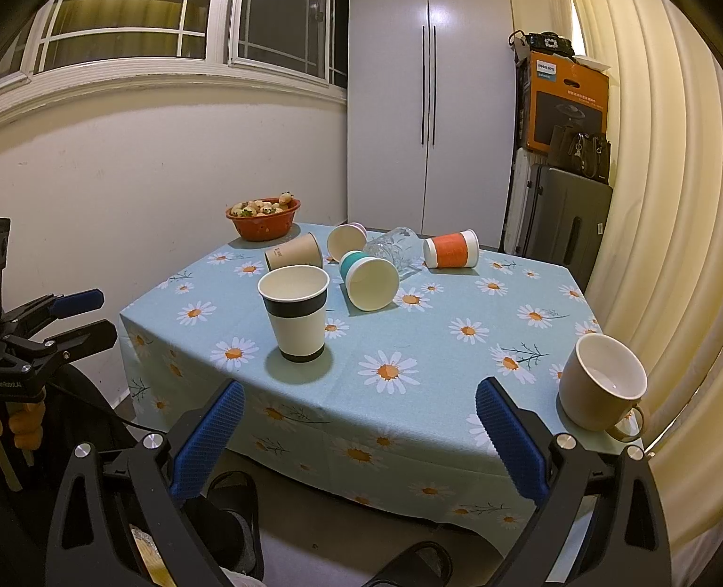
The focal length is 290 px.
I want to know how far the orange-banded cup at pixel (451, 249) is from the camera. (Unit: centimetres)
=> Roughly 49.8 cm.
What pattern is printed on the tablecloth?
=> White daisies with orange centers
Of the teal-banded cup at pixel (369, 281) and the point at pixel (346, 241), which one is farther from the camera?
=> The point at pixel (346, 241).
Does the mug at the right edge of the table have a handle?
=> Yes, the mug has a handle.
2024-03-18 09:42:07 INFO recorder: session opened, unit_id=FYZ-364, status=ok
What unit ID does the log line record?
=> FYZ-364
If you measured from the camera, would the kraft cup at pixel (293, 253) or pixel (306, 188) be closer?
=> The kraft cup at pixel (293, 253).
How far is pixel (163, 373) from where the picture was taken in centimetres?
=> Roughly 37.4 cm.
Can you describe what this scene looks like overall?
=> A table covered with a light blue cloth stands in a room, with several cups on it, some upright and some lying on their sides, and a bowl at the far corner. Behind it are a tall pale cabinet, stacked luggage and boxes, and cream curtains. Gripper jaws with blue pads reach in from the bottom of the view.
